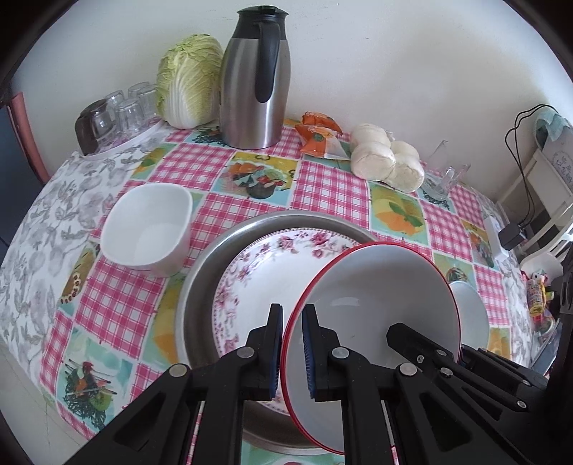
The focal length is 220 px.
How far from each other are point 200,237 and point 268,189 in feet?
0.42

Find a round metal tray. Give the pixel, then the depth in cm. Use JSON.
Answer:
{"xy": [211, 258], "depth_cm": 19.4}

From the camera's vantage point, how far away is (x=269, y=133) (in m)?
0.36

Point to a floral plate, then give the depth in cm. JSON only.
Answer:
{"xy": [272, 258], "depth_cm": 22.4}

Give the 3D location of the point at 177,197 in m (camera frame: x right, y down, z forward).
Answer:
(-0.133, -0.064, 0.230)

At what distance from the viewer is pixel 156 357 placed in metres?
0.18

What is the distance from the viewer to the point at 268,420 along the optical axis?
0.436 feet

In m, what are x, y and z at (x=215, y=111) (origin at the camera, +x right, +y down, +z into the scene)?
(-0.158, -0.295, 0.374)

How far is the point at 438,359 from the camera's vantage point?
0.291 ft

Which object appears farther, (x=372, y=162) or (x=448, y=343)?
(x=372, y=162)

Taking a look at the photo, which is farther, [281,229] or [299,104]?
[299,104]

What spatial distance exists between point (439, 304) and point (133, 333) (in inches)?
11.38

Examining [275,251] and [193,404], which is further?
[275,251]

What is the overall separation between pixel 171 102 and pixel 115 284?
1.127ft

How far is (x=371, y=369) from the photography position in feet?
0.22

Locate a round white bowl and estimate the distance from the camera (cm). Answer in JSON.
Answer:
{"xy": [469, 308], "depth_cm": 22.8}

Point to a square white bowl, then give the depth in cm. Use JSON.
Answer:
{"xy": [146, 229], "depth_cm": 25.3}

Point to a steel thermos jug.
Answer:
[254, 78]

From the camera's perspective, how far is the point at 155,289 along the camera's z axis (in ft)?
0.73

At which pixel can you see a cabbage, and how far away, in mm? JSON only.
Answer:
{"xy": [189, 78], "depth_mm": 271}

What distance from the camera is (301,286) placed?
0.744ft

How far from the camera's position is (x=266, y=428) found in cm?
12.8

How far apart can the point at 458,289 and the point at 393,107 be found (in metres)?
0.45
